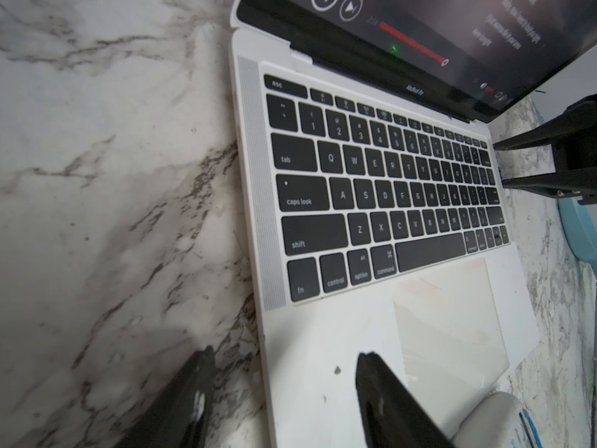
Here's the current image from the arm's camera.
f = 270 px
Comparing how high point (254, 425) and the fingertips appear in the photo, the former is lower.
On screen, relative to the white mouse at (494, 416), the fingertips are higher.
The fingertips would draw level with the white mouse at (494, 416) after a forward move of 1.3 inches.
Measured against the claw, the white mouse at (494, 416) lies right.
